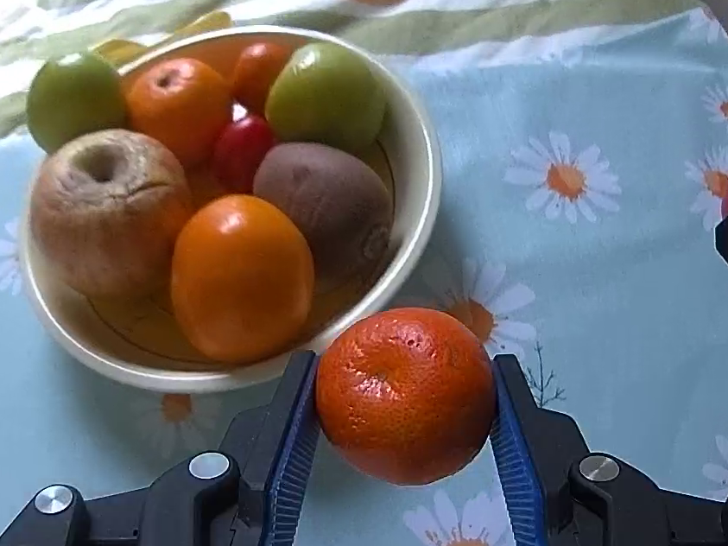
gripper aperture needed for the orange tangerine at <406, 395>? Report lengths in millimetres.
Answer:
Approximately 36 millimetres.
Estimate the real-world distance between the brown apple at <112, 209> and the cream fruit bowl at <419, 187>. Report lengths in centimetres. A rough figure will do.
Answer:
They're about 13 centimetres apart.
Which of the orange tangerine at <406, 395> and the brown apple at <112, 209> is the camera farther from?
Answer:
The farther one is the brown apple.
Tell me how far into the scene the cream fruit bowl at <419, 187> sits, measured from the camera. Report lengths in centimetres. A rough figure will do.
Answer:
That's 23 centimetres.
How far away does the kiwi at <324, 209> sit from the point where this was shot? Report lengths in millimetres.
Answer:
Estimated at 201 millimetres.
